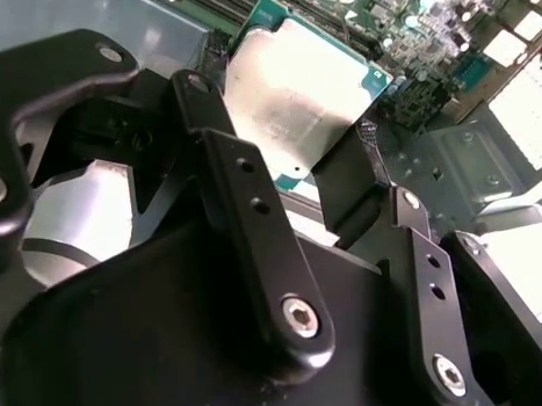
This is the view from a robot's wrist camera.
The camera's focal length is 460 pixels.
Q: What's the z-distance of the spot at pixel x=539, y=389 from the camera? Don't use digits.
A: ten centimetres
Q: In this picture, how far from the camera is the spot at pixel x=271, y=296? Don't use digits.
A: seven centimetres
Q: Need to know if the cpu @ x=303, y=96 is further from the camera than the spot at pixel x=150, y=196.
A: yes
